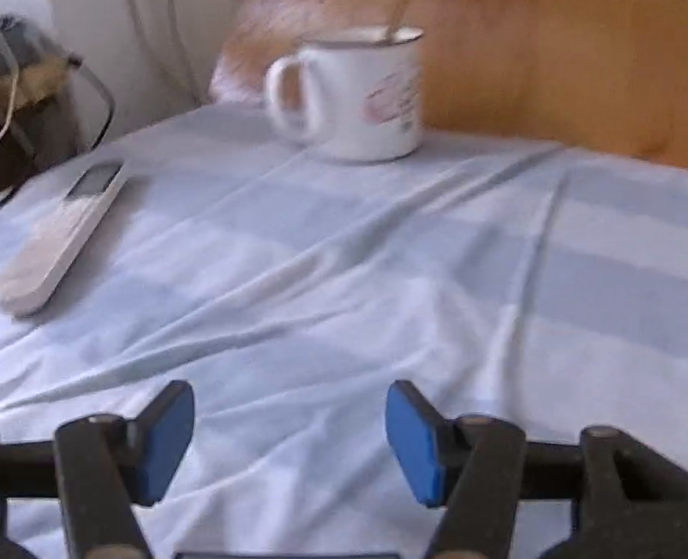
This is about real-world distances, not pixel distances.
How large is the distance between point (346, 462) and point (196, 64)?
18.56 inches

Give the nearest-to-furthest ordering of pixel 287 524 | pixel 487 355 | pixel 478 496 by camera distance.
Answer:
pixel 478 496, pixel 287 524, pixel 487 355

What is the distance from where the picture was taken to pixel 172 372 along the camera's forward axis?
0.222 meters

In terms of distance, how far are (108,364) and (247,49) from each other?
36.4 centimetres

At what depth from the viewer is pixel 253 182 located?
1.168ft

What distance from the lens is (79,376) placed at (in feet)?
0.710

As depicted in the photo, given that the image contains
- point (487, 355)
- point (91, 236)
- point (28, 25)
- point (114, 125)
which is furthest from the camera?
point (114, 125)

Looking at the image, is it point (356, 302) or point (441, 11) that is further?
point (441, 11)

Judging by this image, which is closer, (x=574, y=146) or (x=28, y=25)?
(x=574, y=146)

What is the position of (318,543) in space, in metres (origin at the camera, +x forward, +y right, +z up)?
(0.158, -0.006, -0.078)

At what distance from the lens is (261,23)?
475 millimetres

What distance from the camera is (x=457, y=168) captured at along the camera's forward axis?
356 millimetres

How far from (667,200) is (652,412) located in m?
0.171

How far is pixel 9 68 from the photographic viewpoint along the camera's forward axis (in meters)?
0.516

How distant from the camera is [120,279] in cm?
27.7

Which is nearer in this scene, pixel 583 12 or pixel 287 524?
pixel 287 524

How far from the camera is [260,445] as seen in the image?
0.190 m

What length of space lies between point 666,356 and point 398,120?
0.221 metres

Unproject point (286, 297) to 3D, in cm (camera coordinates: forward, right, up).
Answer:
(25.9, -2.6, -0.8)

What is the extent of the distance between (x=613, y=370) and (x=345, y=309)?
0.117 m

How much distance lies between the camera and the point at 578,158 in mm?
370

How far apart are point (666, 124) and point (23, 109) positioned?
60.7 centimetres

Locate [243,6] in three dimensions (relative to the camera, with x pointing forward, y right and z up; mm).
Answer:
(476, -87, 246)
